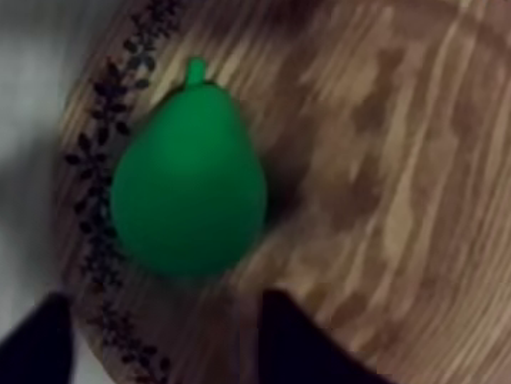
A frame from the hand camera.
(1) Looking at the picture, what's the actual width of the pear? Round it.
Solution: The pear: about 6 cm.
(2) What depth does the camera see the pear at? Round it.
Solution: I'd say 21 cm.
